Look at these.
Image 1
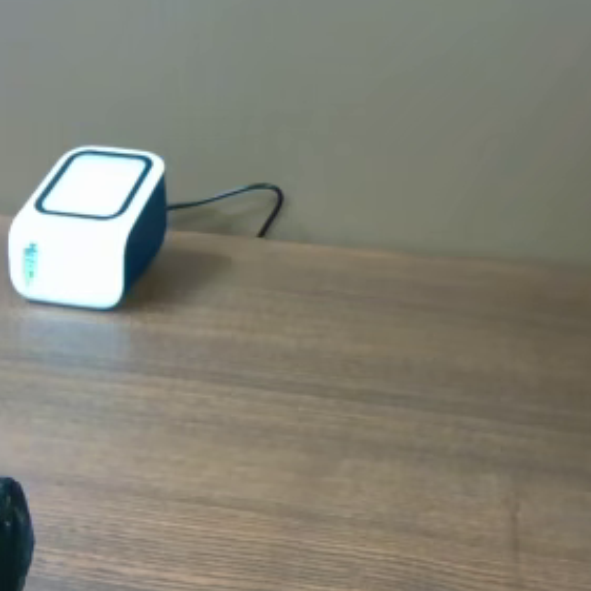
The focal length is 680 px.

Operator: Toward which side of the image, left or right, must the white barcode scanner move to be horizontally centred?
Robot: Right.
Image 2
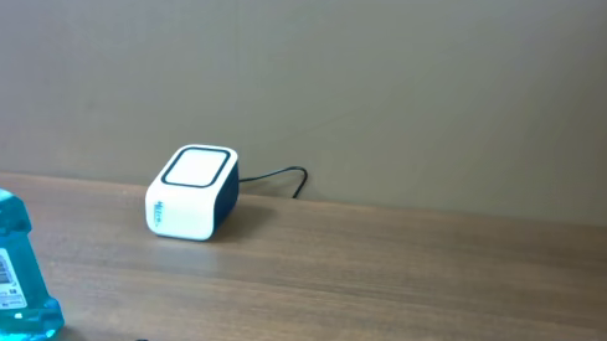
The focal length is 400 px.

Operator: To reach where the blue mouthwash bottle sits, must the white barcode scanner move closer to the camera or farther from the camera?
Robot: Closer.
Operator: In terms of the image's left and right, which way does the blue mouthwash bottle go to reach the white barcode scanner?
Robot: Right.
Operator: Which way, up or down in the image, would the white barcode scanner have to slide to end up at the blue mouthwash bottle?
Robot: Down.
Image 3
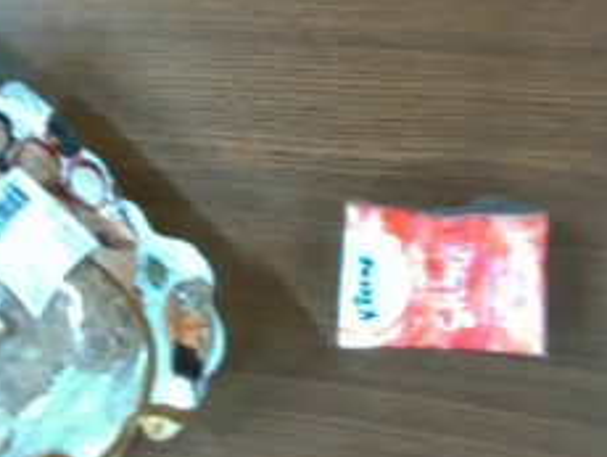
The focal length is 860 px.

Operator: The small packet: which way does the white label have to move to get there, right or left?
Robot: Right.
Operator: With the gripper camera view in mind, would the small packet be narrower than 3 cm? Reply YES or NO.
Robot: NO.
